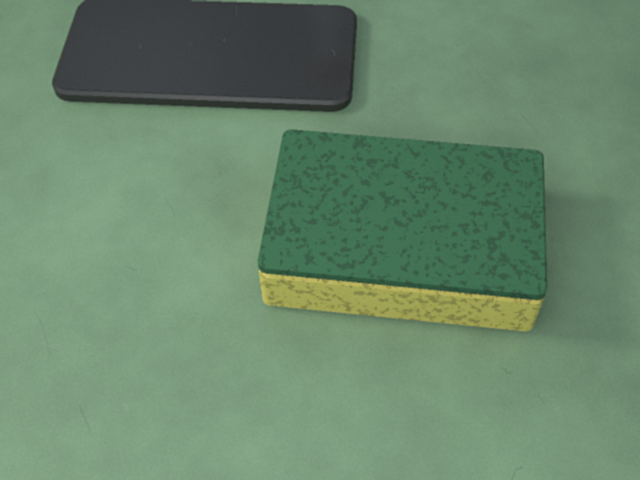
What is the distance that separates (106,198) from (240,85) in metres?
0.09

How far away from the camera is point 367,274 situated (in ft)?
1.12

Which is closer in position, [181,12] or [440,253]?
[440,253]

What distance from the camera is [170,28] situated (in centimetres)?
46.0

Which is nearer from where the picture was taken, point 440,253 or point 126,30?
point 440,253

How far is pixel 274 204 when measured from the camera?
0.36 metres

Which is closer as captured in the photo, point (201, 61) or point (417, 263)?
point (417, 263)

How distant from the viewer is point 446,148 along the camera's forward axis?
378 mm

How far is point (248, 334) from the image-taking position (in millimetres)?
363

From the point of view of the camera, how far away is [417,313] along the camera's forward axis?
359 mm

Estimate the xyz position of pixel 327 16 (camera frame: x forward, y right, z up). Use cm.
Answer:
(46.3, 0.4, 11.9)

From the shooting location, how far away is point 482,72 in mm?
449

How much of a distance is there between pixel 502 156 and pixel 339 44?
0.399 ft

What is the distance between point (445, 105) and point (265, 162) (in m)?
0.10

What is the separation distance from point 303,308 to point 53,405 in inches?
4.26

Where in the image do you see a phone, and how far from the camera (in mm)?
[209,55], 448 mm

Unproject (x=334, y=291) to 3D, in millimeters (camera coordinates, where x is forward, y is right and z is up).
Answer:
(353, 6, -21)

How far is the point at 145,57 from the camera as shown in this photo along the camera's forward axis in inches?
17.62
